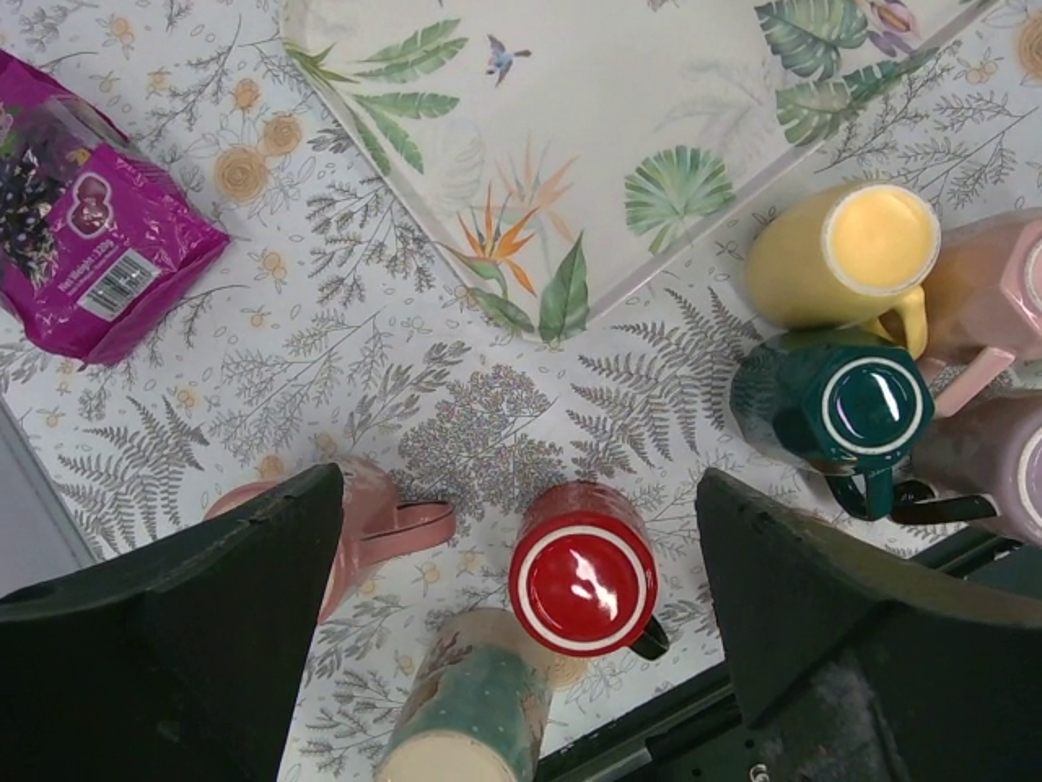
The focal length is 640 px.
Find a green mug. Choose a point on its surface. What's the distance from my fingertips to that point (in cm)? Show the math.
Where the fingertips would meet: at (515, 479), depth ≈ 14.9 cm
Green mug: at (834, 403), depth ≈ 30.3 cm
Forward = object depth − fingertip depth = 30.3 − 14.9 = 15.4 cm
Right of the fingertips ≈ 15.1 cm
Down from the fingertips ≈ -1.6 cm
Total distance = √(forward² + right² + down²) = √(15.4² + 15.1² + (-1.6)²) = 21.6 cm
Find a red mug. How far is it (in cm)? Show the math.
Location: (583, 577)
Edges: (510, 587), (653, 563)
Size in the image = √((653 − 510)² + (587 − 563)²) = 145 px
Physical size ≈ 7.9 cm
Depth = focal length × physical size ÷ size in the image = 640 × 7.9 ÷ 145 = 34.9 cm
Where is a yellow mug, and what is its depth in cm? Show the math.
Location: (844, 259)
Edges: (831, 326), (863, 183)
Size in the image = √((863 − 831)² + (326 − 183)²) = 147 px
Physical size ≈ 7.8 cm
Depth = focal length × physical size ÷ size in the image = 640 × 7.8 ÷ 147 = 34.0 cm
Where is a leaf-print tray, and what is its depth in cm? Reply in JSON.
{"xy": [562, 142], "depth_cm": 41.6}
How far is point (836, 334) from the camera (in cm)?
33.1
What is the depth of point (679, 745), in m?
0.427
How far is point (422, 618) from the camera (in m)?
0.443
